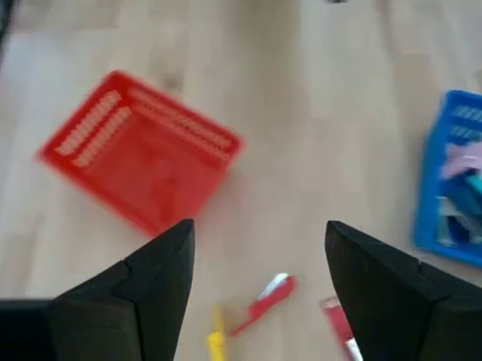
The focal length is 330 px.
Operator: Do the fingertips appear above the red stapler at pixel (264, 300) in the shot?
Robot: yes
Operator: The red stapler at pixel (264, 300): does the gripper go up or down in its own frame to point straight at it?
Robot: down
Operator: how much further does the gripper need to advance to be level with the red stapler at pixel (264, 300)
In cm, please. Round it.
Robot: 13 cm
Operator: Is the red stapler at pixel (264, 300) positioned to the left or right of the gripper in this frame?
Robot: right
